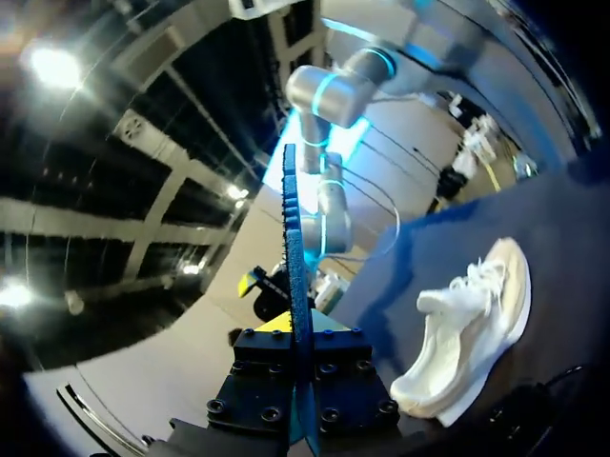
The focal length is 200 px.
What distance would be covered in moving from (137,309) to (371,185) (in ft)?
19.293

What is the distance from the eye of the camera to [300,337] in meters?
0.079

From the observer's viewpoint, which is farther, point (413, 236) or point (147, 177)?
point (147, 177)

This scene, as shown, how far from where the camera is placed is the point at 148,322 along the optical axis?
11.876ft

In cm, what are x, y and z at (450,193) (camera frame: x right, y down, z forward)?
(171.0, -46.0, 185.8)

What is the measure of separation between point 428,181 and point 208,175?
4363mm

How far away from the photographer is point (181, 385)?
4.334 feet

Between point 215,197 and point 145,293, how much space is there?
343.5 centimetres

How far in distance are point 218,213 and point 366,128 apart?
15.711 feet

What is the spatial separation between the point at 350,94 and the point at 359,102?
0.029 m

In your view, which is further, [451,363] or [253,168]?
[253,168]

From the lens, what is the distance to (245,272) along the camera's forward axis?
2573 mm

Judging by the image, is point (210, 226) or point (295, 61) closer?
point (295, 61)

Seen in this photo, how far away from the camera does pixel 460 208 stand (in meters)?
0.446

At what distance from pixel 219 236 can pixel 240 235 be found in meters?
3.689

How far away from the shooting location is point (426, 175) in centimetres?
207.6

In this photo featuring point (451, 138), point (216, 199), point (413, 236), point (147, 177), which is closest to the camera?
point (413, 236)

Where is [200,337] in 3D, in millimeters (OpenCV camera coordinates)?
(-1352, 1376, 2154)

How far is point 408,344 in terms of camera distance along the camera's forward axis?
34.8 centimetres

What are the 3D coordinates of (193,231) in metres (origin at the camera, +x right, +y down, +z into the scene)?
(-2.907, -0.038, 4.769)

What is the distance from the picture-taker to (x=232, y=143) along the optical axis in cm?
419.1

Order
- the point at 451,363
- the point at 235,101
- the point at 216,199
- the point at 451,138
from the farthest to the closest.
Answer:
the point at 216,199
the point at 235,101
the point at 451,138
the point at 451,363

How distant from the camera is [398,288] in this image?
1.820 feet
